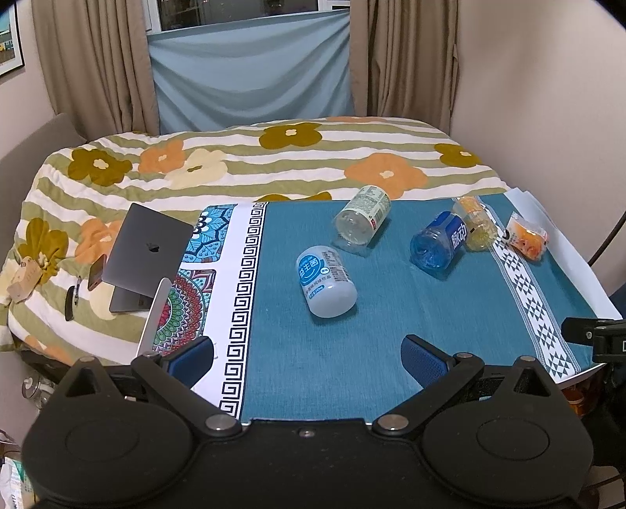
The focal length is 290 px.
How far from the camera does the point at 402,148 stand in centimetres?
105.4

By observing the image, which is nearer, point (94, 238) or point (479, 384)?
point (479, 384)

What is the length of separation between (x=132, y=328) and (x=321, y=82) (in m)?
1.514

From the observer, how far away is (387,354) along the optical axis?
1.079 feet

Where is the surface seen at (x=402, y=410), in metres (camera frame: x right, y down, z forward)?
(0.024, 0.035, 0.065)

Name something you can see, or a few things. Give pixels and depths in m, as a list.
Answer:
- flowered quilt [243, 165]: 1.005 m
- grey laptop [147, 251]: 0.656 m

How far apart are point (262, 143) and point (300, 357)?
1003 millimetres

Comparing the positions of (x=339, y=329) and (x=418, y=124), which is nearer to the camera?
(x=339, y=329)

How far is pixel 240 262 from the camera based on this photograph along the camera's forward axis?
0.441m

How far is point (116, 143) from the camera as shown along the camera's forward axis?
114.0 cm

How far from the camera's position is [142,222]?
27.21 inches

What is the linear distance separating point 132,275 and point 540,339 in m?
0.796

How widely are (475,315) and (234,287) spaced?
13.54 inches

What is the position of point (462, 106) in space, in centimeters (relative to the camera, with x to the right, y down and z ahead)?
(80.8, -86.0, 118.3)

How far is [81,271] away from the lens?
2.325 feet

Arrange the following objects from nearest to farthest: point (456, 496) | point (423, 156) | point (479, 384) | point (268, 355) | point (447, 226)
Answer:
point (456, 496)
point (479, 384)
point (268, 355)
point (447, 226)
point (423, 156)

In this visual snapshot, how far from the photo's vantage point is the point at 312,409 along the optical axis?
0.952 ft

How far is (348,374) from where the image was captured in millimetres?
316
